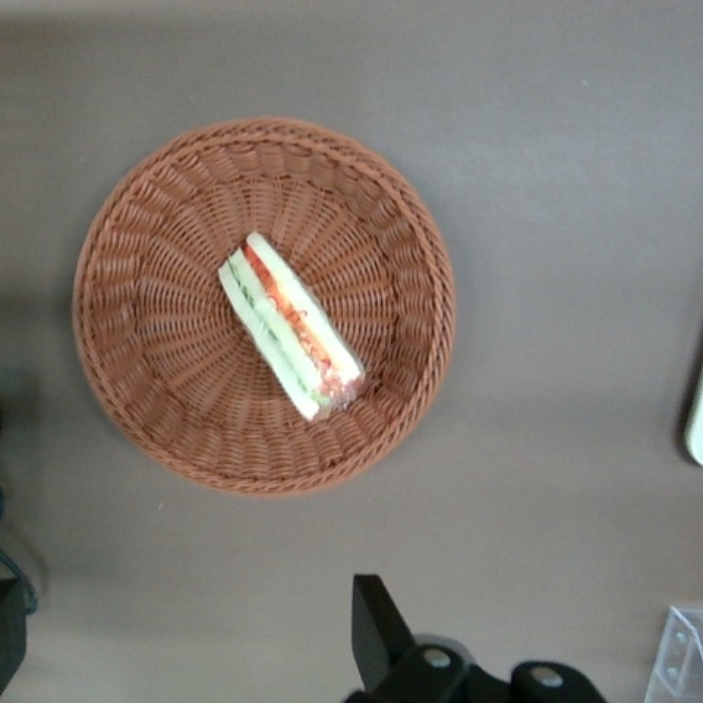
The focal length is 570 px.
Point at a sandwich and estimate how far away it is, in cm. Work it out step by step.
Position in the image: (289, 325)
Endpoints: (258, 347), (318, 305)
Apparent span = sqrt((318 - 258)^2 + (347 - 305)^2) = 73 px
Real span ≈ 5.2 cm
Depth = focal length * real span / apparent span = 570 * 5.2 / 73 = 40.6 cm
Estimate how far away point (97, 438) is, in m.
0.523
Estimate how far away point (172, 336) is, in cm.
48.7
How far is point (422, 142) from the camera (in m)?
0.450
